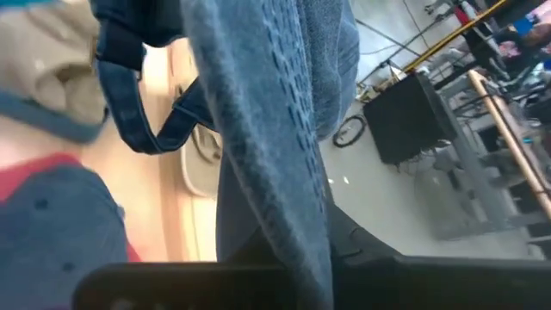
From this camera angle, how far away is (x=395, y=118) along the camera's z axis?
2503mm

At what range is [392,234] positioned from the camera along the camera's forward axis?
2.20 meters

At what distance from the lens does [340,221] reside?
0.08 metres

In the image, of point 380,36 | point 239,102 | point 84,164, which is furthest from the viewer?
point 380,36

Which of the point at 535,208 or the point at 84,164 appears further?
the point at 535,208

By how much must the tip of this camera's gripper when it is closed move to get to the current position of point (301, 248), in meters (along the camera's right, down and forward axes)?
(-0.005, 0.001, -0.050)

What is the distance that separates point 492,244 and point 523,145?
1560mm

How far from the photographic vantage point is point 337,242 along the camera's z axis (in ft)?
0.22

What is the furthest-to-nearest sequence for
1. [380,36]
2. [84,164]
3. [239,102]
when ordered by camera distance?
[380,36] → [84,164] → [239,102]

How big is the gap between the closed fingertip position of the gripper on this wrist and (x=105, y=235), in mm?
284

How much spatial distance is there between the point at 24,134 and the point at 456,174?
3.17 metres

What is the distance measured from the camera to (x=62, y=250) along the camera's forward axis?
0.793 ft

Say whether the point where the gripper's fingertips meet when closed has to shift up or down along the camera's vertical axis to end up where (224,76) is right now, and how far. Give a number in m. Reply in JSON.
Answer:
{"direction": "up", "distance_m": 0.034}

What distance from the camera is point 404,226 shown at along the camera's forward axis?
2.34 meters

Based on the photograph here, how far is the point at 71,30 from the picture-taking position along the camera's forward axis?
0.36m

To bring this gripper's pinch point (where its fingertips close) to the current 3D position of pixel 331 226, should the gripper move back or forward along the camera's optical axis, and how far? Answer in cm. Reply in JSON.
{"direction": "back", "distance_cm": 3.5}

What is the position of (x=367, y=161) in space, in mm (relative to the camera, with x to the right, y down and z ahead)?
(820, 36, 2422)

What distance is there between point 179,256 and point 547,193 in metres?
2.71

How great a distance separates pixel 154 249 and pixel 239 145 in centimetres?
41.4

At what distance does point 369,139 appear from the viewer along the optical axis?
2602 mm

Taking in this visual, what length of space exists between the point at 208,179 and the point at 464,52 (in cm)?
358.3

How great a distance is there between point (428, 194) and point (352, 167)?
3.646 ft

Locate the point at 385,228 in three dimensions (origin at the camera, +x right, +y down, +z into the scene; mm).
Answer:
(881, 561, 2177)

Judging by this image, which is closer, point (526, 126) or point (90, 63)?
point (90, 63)

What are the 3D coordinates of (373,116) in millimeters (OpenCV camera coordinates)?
(964, -391, 2673)

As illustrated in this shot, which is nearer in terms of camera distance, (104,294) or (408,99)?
(104,294)

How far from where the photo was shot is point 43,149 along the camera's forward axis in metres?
0.38
